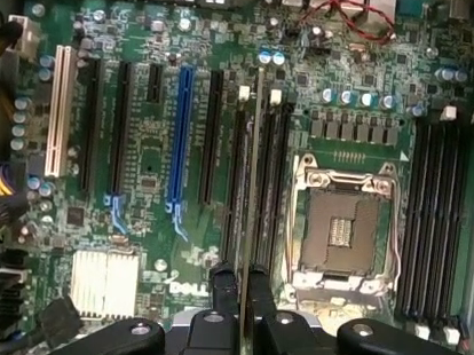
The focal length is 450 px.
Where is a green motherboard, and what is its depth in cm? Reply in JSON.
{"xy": [197, 107], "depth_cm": 30.8}
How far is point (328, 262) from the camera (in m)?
0.308
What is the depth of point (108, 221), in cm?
31.0
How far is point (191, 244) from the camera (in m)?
0.311
